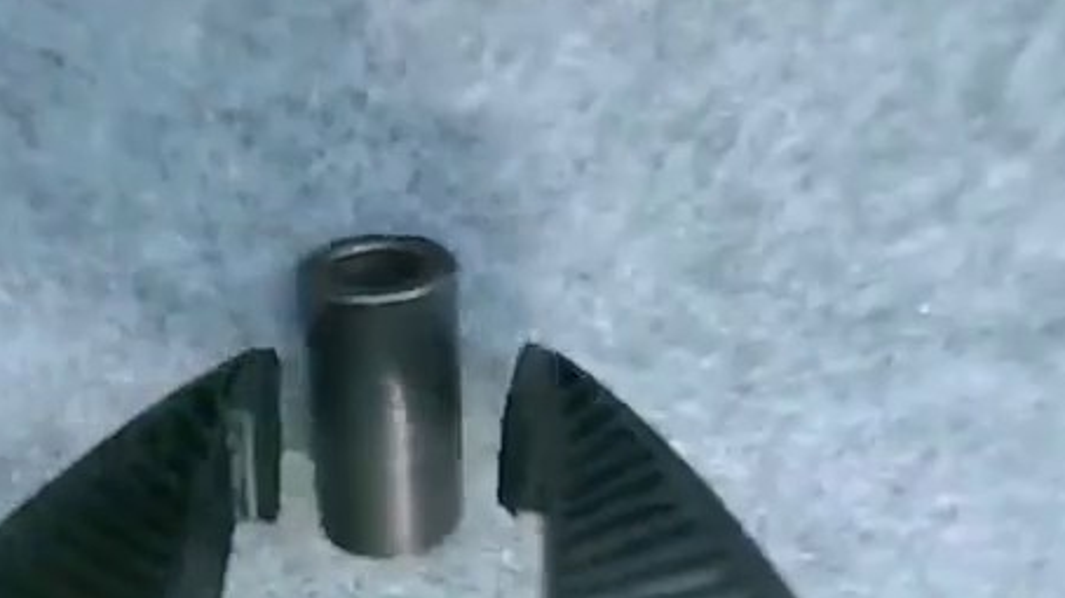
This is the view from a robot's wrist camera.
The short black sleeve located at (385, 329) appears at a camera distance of 11.1 cm.
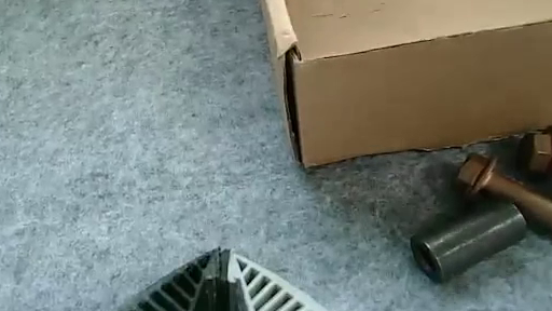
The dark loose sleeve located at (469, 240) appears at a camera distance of 15.9 cm.
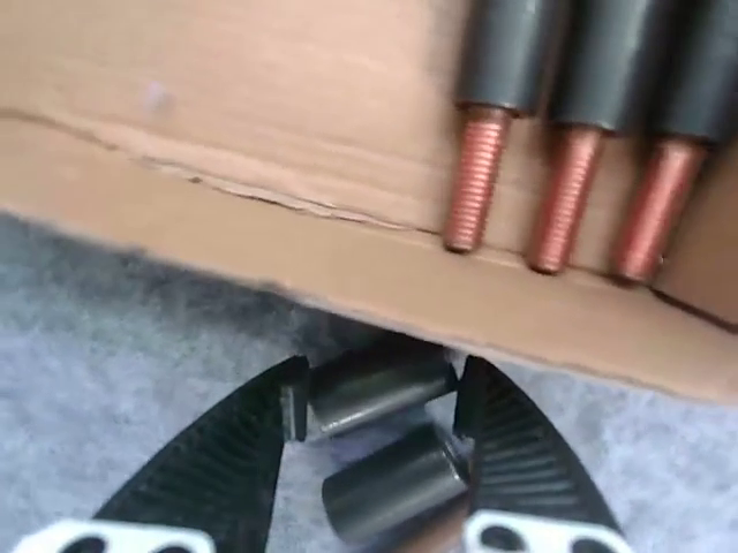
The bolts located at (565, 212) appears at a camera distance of 11.9 cm.
